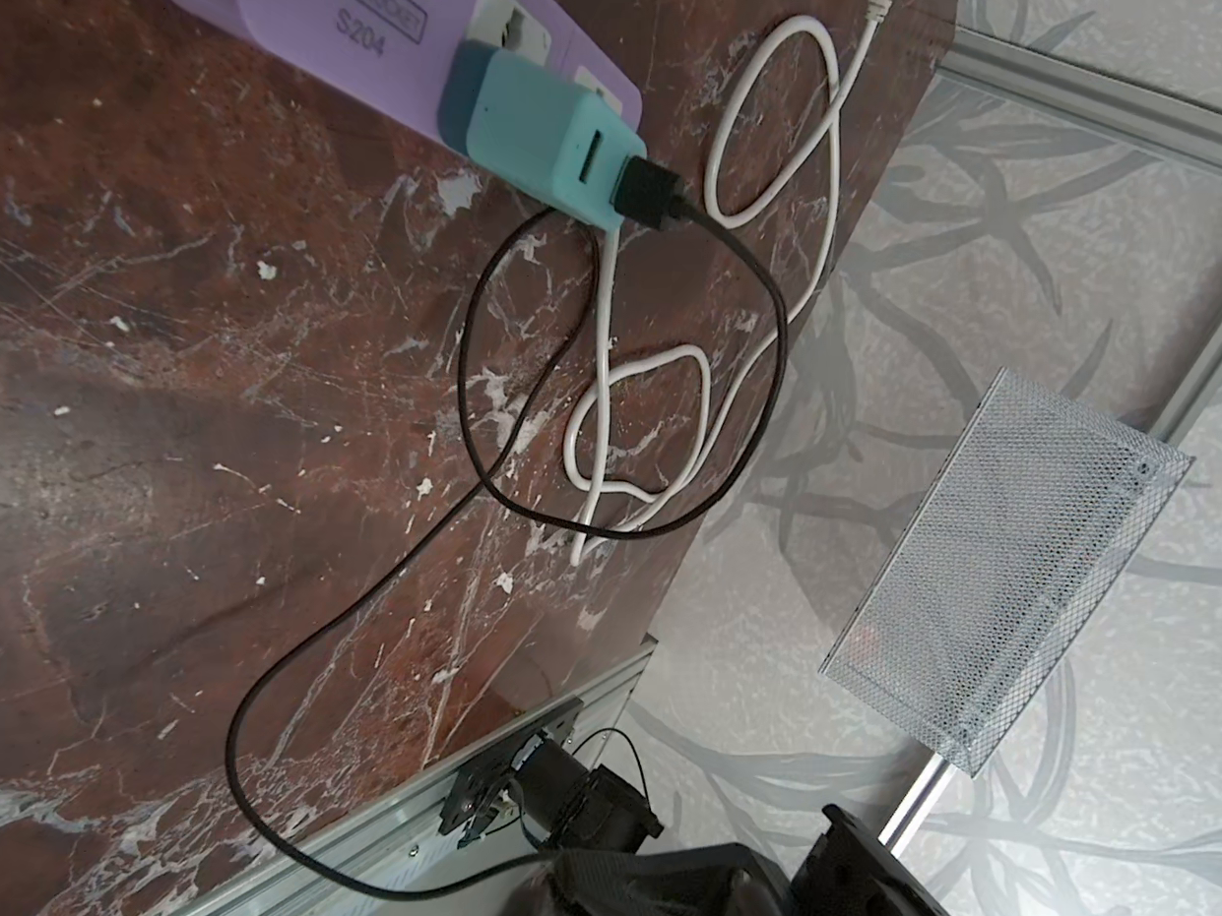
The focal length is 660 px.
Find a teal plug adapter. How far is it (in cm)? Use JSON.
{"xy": [526, 122], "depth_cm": 17.3}
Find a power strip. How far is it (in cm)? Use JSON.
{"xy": [368, 20], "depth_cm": 15.7}
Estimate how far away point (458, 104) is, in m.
0.181
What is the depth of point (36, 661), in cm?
20.0
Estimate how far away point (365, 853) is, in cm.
46.0
